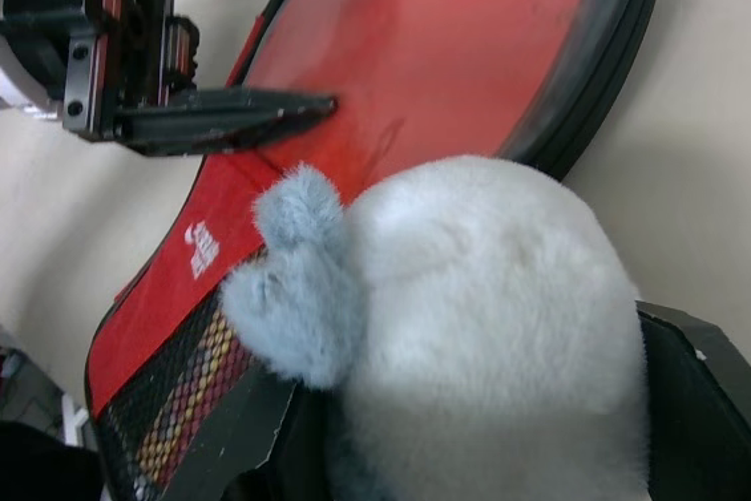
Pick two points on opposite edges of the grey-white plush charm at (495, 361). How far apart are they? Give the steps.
Real size ~ 5.4 cm
Edge pixels: (282, 376), (643, 352)
Apparent size = sqrt((643 - 282)**2 + (376 - 352)**2) = 362 px
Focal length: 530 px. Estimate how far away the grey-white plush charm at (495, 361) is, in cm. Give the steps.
Depth = focal length * real size / apparent size = 530 * 5.4 / 362 = 7.9 cm
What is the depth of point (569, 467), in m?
0.076
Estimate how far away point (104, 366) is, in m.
0.202
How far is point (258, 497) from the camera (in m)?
0.062
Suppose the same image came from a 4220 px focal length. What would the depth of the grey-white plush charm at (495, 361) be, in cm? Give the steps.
Depth = focal length * real size / apparent size = 4220 * 5.4 / 362 = 63.0 cm
